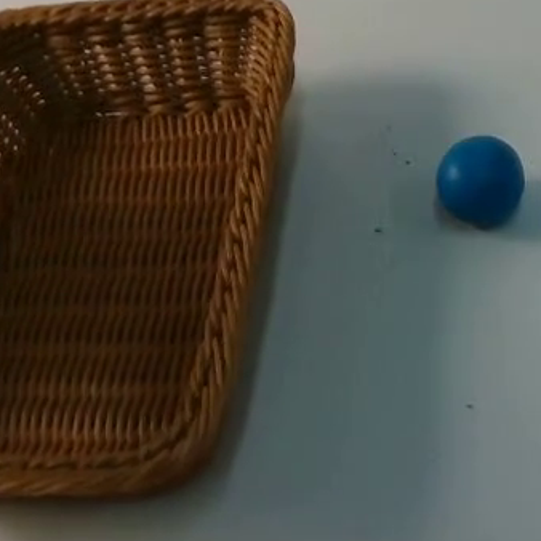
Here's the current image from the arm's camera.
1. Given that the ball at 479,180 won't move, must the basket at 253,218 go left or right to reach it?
right
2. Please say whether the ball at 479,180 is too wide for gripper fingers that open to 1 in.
Yes
